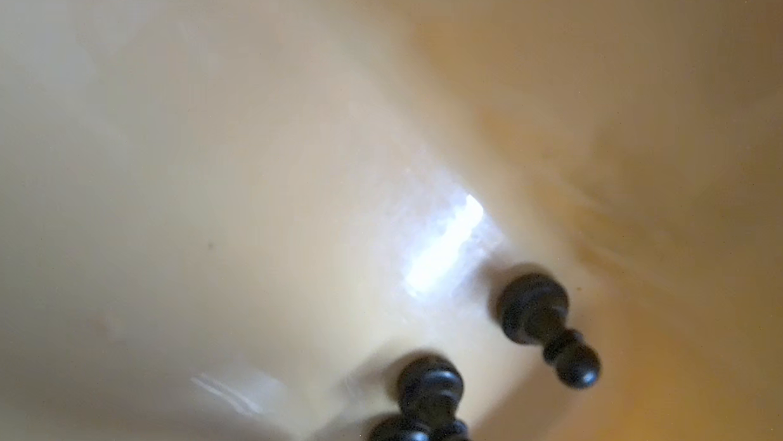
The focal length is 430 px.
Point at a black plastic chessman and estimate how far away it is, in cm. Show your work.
Position in the image: (532, 306)
Edge pixels: (518, 277), (572, 387)
Apparent size = √((572 - 518)² + (387 - 277)²) = 123 px
Actual size ≈ 2.3 cm
Distance from the camera = focal length · actual size / apparent size = 430 · 2.3 / 123 = 8.0 cm
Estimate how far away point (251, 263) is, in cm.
8.0
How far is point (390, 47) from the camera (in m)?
0.07
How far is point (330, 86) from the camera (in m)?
0.07
